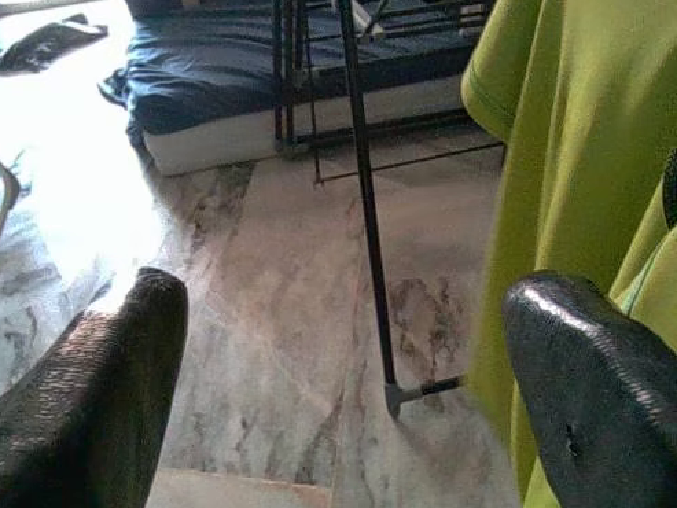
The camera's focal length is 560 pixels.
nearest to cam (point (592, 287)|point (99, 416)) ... point (99, 416)
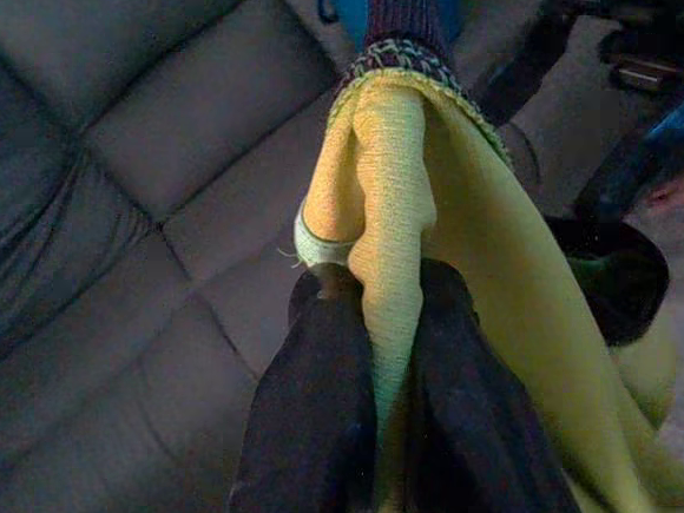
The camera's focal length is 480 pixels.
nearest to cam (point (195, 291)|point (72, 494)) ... point (72, 494)
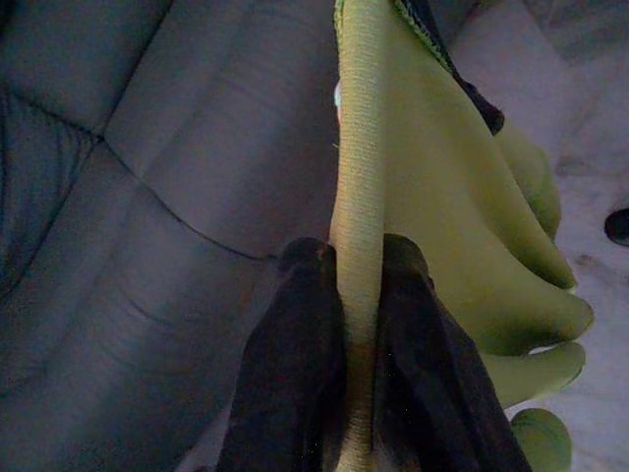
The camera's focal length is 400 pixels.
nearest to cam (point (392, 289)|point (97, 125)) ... point (392, 289)
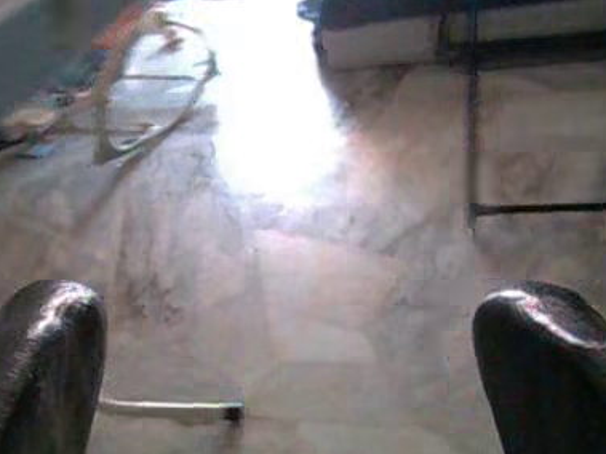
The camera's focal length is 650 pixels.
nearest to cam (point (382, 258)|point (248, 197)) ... point (382, 258)
